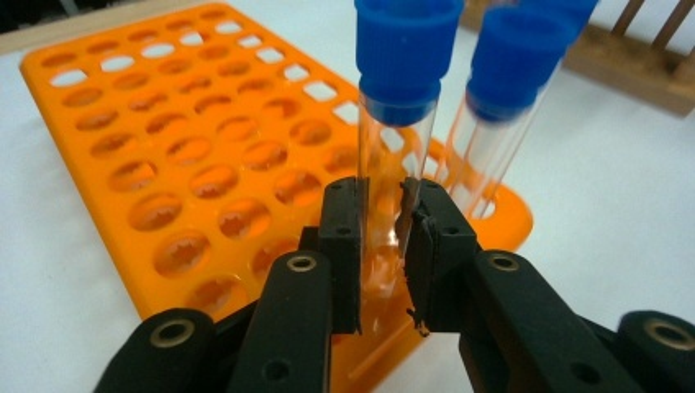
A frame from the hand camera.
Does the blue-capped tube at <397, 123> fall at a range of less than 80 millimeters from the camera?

Yes

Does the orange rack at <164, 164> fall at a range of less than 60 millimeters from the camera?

No

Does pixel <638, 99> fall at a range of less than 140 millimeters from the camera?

No

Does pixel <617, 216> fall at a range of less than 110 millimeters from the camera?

No

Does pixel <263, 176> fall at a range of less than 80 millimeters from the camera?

No

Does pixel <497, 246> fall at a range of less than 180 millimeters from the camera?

Yes

